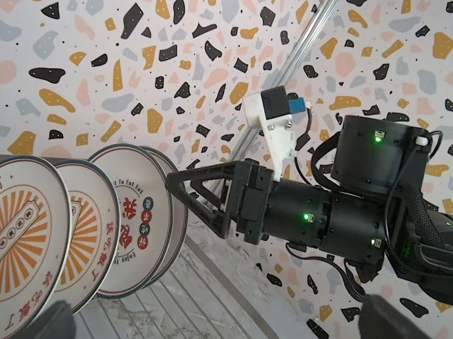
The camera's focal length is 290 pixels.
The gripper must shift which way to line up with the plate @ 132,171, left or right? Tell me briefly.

Left, no doubt.

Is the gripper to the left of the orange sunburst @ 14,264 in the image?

no

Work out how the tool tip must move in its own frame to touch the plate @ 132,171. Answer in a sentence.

Move 0.119 m left, 0.130 m down and 0.314 m forward.

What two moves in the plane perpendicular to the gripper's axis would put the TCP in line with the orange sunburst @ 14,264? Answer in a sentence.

You'd move 0.203 m left and 0.141 m down.

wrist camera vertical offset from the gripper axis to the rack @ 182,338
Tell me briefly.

Target offset 0.355 m down.

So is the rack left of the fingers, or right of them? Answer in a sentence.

That's left.

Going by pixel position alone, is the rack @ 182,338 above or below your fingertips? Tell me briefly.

In the picture, the rack @ 182,338 is below the fingertips.

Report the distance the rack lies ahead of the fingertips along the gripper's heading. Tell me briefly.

About 0.221 m along the axis.

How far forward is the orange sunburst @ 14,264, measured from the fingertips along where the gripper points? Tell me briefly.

0.158 m more.

